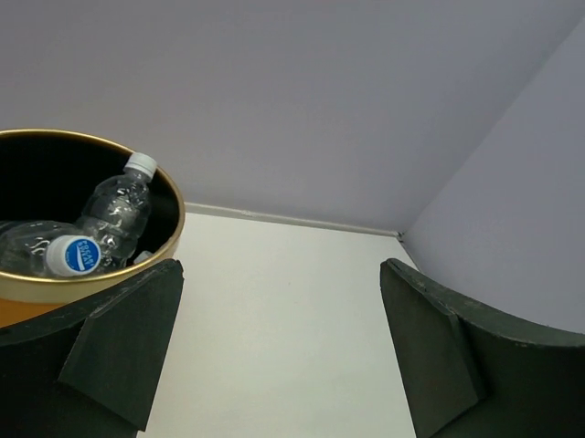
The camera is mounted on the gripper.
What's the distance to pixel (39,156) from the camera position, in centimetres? ~40.1 centimetres.
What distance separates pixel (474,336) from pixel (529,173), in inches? ~37.6 inches.
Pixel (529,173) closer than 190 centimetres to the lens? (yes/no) Yes.
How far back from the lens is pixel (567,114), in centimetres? ~79.6 centimetres.
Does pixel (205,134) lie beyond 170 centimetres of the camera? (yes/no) No.
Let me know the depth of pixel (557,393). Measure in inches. ~2.2 inches.
